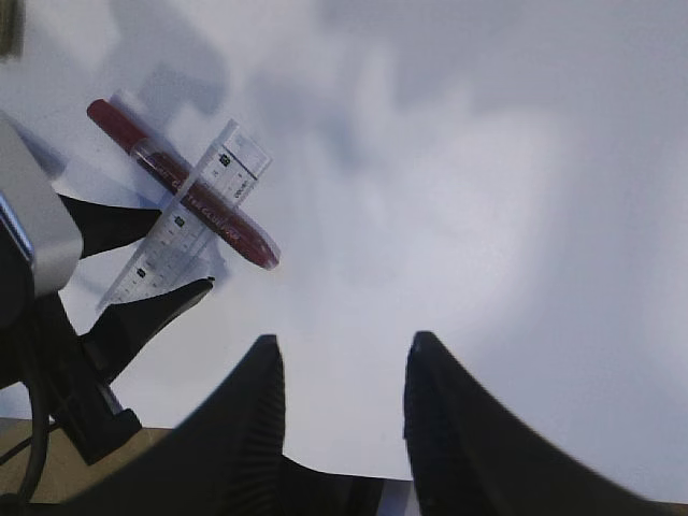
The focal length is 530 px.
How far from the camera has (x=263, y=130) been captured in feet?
0.887

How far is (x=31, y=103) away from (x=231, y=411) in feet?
0.986

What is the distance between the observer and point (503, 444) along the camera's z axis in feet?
0.246

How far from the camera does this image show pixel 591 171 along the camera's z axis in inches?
9.03

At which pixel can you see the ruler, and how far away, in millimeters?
(177, 226), 293 millimeters

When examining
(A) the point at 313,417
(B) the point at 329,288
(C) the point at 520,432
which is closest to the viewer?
(C) the point at 520,432

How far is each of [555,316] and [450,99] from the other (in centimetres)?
11.4

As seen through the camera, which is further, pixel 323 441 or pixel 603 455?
pixel 323 441

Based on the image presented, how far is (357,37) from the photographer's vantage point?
24.2 cm

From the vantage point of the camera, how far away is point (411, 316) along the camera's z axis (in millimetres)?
277

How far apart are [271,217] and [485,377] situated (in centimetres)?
14.1

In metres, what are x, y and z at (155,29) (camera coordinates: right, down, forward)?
(-0.098, -0.107, 0.272)

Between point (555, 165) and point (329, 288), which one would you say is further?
point (329, 288)

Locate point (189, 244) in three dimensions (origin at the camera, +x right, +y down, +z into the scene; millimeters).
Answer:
(-88, 4, 298)

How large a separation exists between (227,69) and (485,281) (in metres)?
0.166

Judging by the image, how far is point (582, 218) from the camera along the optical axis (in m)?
0.236

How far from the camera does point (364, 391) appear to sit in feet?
0.988

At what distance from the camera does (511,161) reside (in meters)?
0.238
